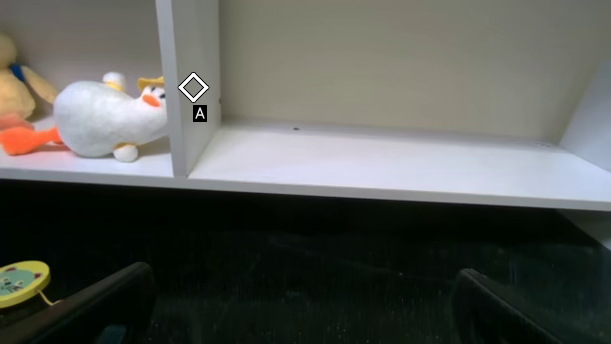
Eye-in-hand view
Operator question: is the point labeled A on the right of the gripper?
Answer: No
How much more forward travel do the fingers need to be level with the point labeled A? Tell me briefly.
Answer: The gripper's remaining advance to be level with the point labeled A is 0.260 m.
